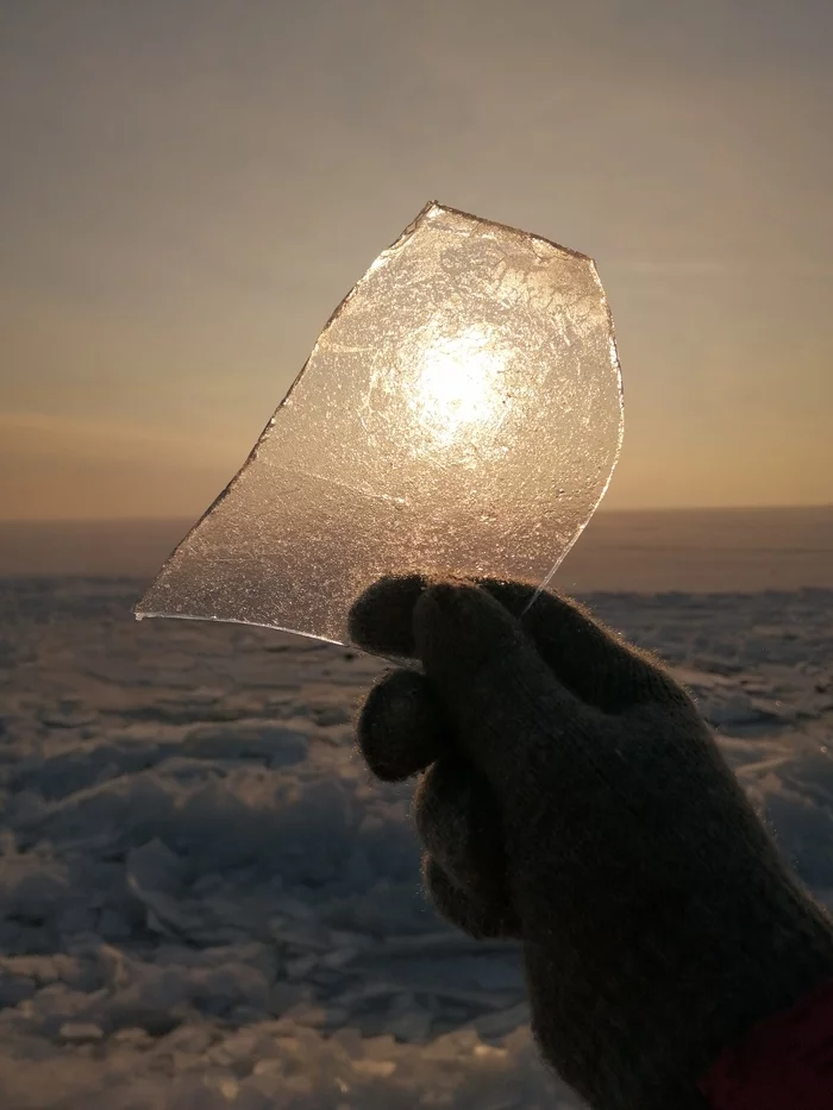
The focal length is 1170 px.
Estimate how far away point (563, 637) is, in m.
0.28
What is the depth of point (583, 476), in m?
0.31
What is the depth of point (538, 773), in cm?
25.4
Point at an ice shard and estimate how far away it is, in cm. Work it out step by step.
Pixel: (418, 436)
Endpoints: (139, 614), (596, 278)
Size in pixels = sqrt((596 - 139)**2 + (614 - 278)**2) = 567 px
True size ~ 15.0 cm
Distance from the camera = focal length * true size / size in pixels = 1170 * 15.0 / 567 = 31.0 cm
